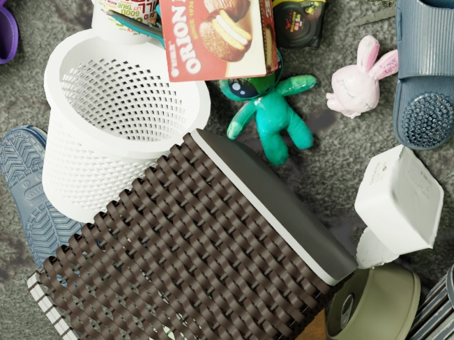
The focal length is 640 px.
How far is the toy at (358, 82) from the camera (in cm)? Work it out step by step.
Endpoints: (377, 39), (335, 111)
Real span: about 9.9 cm
Span in pixels = sqrt((377 - 335)^2 + (111 - 39)^2) = 83 px
Distance = focal length * real span / span in pixels = 640 * 9.9 / 83 = 76.3 cm
